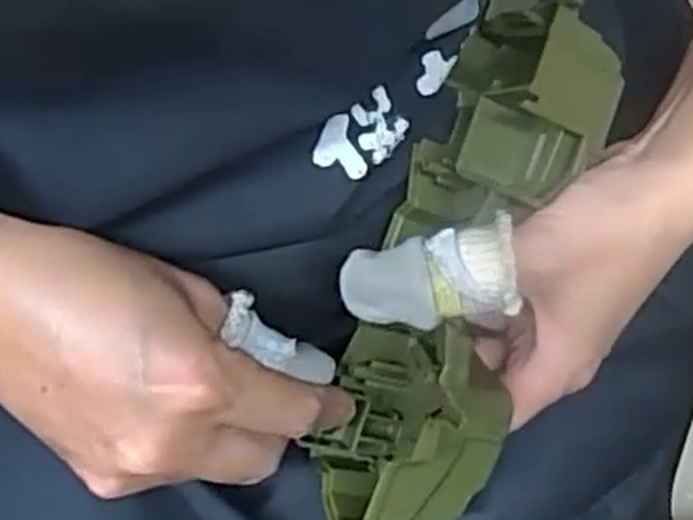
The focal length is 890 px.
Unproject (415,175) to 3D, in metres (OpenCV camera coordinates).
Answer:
(0.024, -0.030, 0.309)

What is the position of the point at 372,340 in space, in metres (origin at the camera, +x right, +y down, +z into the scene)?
(0.010, 0.028, 0.316)

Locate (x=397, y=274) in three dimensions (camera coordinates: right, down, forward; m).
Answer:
(0.015, 0.004, 0.262)

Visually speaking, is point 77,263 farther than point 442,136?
No

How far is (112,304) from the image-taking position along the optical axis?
0.260 m

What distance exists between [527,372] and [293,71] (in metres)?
0.122

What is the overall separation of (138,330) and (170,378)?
0.016 meters

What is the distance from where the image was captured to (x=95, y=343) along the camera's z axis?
257 millimetres

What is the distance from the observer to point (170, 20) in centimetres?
22.6

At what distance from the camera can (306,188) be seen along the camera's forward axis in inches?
11.86

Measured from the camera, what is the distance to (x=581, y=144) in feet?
0.917

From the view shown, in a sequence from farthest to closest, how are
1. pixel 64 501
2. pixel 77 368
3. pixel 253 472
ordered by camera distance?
1. pixel 64 501
2. pixel 253 472
3. pixel 77 368

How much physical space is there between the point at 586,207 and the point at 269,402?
0.112 metres

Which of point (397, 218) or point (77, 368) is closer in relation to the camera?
point (77, 368)

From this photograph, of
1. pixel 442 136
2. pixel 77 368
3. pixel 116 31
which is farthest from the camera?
pixel 442 136

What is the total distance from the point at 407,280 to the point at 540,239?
0.139ft

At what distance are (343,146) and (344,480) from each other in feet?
0.367

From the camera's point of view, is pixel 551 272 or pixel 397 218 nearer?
pixel 551 272

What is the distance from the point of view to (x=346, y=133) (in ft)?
0.974

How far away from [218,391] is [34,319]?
5.5 cm

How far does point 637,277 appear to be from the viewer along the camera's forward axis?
0.276 m

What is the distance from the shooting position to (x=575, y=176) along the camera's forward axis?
27.7cm

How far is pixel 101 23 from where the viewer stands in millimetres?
226
